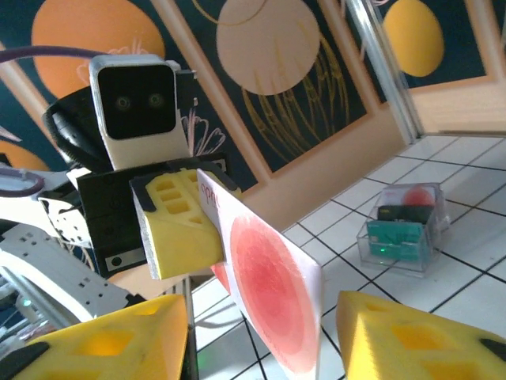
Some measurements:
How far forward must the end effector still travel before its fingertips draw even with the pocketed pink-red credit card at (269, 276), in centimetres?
~1.0 centimetres.
